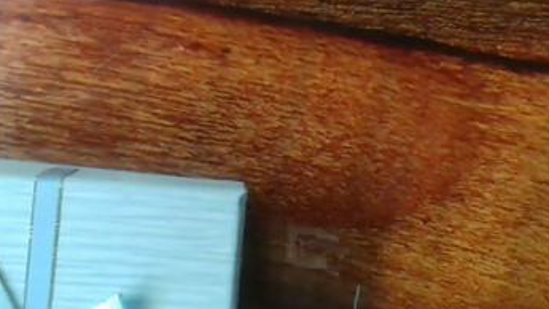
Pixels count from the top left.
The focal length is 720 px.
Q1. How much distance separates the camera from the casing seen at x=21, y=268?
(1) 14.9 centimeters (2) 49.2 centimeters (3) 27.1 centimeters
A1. 3

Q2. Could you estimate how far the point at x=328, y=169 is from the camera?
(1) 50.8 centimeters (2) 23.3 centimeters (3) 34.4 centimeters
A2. 3

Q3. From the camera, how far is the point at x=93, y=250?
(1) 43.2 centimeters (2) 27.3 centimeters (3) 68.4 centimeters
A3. 2

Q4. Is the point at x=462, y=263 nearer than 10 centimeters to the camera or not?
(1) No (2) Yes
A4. 1

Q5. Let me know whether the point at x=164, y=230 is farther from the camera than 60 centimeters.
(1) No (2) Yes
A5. 1

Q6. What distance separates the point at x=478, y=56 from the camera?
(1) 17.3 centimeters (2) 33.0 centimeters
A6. 2

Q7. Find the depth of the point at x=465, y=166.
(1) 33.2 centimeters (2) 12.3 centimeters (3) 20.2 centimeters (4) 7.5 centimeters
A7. 1

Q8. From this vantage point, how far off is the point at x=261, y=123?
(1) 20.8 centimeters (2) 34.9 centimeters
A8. 2

